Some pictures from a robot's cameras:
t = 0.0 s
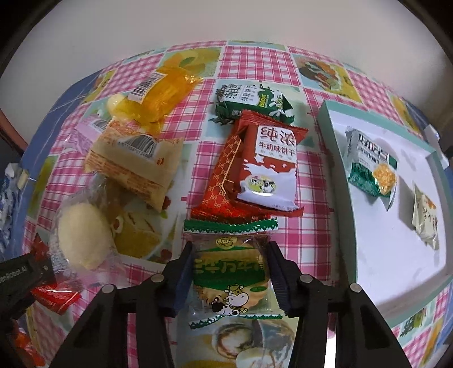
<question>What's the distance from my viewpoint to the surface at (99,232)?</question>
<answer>About 10.3 cm</answer>
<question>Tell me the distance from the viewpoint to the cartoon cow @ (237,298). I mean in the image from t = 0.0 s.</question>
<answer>About 9.2 cm</answer>
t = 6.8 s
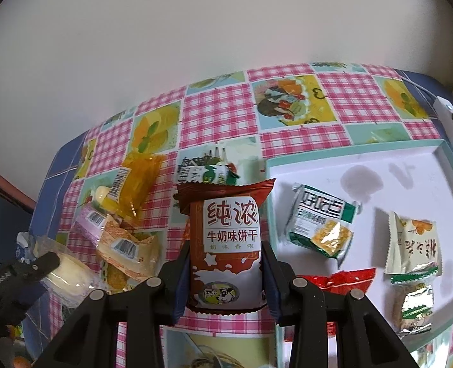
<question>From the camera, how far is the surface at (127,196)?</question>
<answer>About 23.2 cm</answer>
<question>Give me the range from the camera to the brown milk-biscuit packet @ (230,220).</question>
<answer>About 10.3 cm</answer>
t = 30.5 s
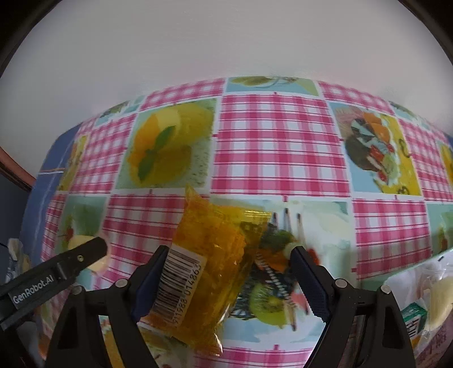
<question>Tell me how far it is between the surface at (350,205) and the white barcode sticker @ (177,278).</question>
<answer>About 14.0 cm</answer>
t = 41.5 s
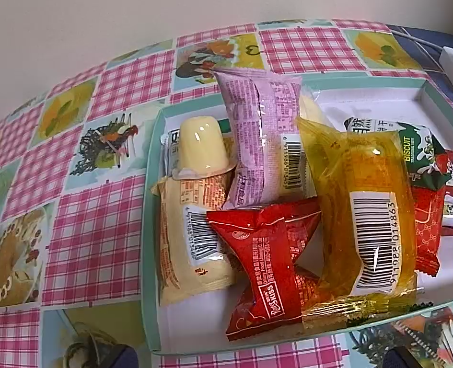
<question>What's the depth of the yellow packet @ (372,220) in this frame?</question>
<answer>About 11.6 cm</answer>
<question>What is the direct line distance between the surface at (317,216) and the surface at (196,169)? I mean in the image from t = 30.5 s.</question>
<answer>About 11.0 cm</answer>
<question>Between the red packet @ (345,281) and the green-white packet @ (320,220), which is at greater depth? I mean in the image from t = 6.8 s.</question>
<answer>The green-white packet</answer>
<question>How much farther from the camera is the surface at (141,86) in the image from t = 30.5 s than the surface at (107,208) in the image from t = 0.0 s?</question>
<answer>7.0 cm</answer>
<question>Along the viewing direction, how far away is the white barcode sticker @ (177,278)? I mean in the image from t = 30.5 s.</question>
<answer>About 8.9 cm</answer>
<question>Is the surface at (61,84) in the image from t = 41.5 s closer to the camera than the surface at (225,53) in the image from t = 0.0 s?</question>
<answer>No</answer>
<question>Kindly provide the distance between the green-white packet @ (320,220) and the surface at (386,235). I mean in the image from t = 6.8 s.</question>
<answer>About 8.6 cm</answer>
